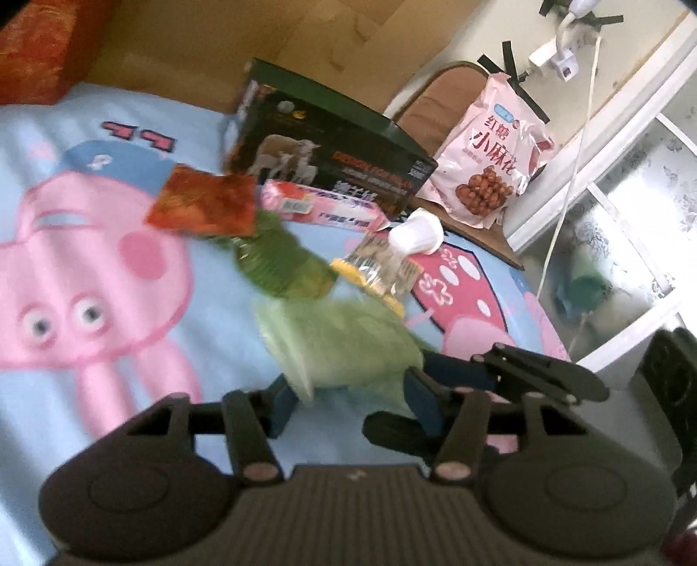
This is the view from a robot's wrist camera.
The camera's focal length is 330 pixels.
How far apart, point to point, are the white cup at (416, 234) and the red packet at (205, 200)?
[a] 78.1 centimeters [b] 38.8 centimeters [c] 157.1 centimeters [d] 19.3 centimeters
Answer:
d
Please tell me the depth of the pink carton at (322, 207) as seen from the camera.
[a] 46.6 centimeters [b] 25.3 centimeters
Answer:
b
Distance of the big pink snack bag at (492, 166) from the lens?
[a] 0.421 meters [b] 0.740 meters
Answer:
a
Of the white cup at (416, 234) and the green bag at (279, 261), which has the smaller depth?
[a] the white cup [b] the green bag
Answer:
b
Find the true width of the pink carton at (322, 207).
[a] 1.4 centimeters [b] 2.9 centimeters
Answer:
b
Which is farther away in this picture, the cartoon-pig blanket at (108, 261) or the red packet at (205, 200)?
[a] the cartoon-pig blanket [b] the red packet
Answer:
b
